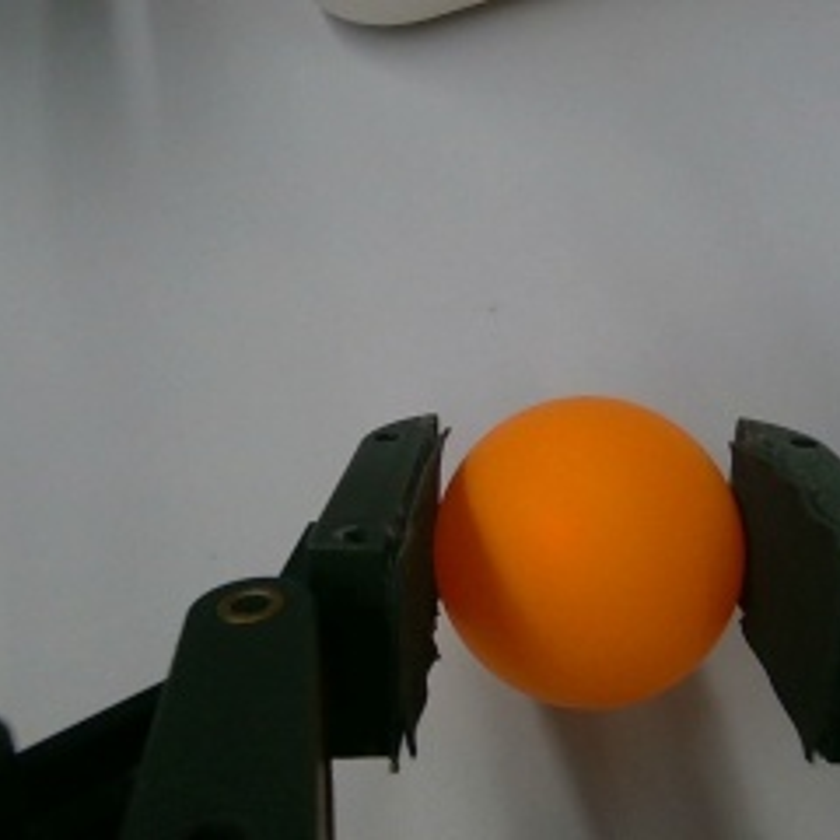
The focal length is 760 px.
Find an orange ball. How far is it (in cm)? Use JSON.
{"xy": [589, 526], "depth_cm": 7.1}
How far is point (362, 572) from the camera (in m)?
0.07
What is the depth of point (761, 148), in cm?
17.4
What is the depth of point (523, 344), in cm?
15.8
